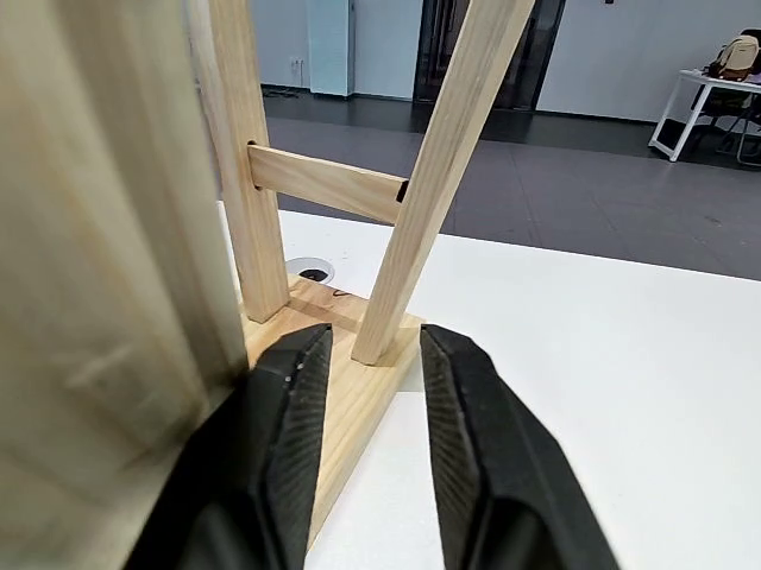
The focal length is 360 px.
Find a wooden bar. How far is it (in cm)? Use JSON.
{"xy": [495, 23], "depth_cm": 14.2}
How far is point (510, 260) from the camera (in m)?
0.42
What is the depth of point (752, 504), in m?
0.21
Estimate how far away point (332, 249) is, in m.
0.41
